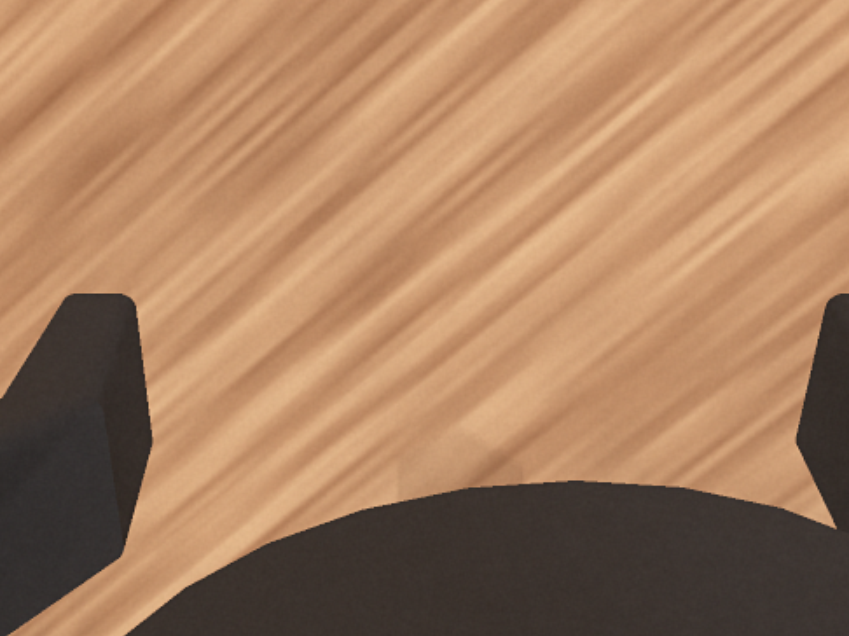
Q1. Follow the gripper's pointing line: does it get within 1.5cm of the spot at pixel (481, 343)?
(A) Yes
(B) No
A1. (B)

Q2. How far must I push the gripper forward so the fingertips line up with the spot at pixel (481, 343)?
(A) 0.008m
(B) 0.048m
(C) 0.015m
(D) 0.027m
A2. (B)

